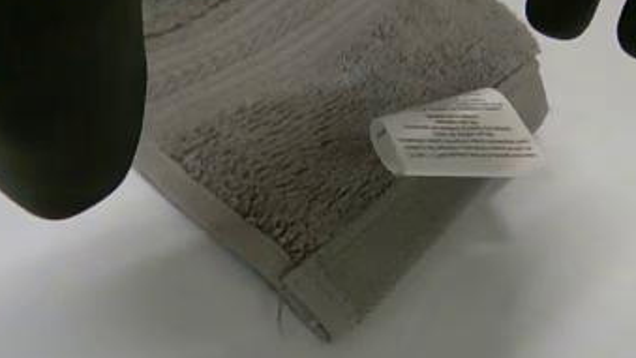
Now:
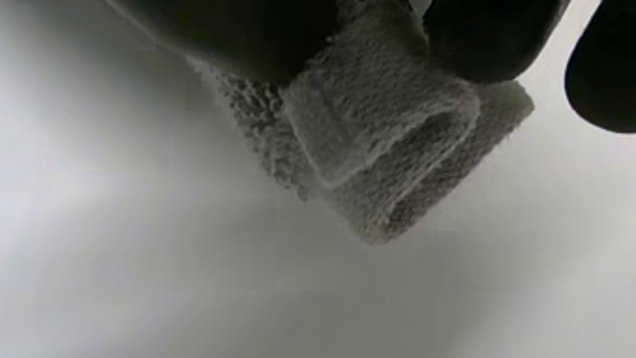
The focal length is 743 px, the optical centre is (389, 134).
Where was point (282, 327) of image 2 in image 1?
out of view
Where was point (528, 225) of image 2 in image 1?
out of view
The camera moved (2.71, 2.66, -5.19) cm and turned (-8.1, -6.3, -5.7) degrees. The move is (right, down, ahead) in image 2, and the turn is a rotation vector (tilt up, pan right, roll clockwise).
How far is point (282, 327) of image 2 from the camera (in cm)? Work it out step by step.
Match in image 1: out of view, so can't triangulate
Estimated depth ~ 17.4 cm
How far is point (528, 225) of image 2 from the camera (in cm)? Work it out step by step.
Match in image 1: out of view, so can't triangulate
Estimated depth ~ 23.2 cm
